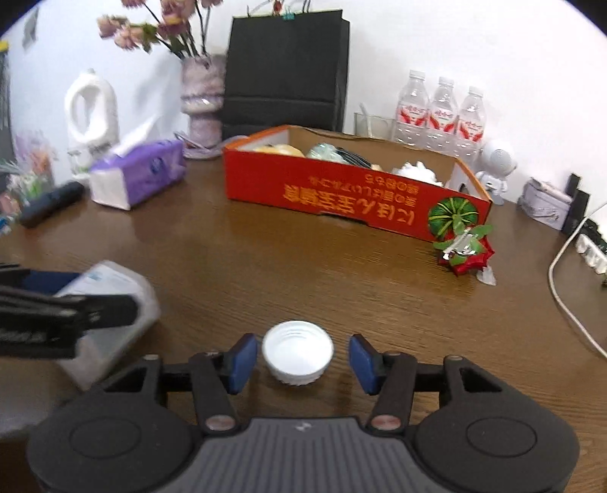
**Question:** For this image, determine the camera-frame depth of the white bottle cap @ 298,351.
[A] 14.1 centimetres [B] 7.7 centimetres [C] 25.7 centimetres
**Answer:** A

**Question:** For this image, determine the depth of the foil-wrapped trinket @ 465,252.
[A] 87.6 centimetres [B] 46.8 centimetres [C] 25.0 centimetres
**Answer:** C

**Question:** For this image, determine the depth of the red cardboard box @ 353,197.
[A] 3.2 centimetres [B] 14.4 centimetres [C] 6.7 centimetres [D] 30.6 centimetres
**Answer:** D

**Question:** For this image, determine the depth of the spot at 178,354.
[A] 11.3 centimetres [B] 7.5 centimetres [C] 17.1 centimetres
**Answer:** C

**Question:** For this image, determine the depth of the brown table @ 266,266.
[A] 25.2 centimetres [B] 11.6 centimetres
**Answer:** A

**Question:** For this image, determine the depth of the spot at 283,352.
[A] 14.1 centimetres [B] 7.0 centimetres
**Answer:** A

